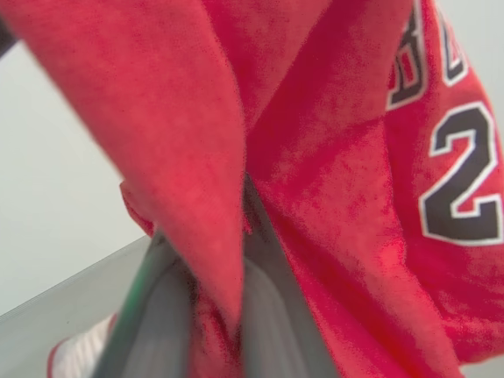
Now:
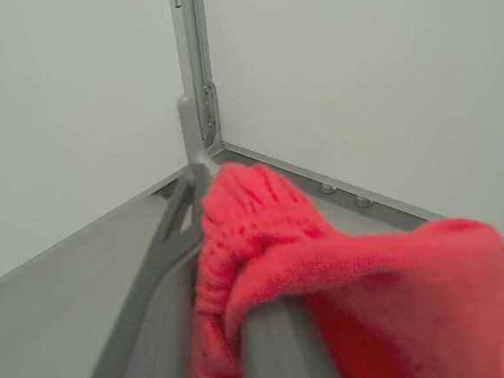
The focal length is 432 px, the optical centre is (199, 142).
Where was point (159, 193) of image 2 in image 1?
hidden
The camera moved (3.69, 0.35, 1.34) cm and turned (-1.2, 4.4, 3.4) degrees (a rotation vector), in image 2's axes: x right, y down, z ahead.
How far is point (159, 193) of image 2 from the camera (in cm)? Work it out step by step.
Match in image 1: hidden, so can't triangulate
Estimated depth ≈ 106.2 cm
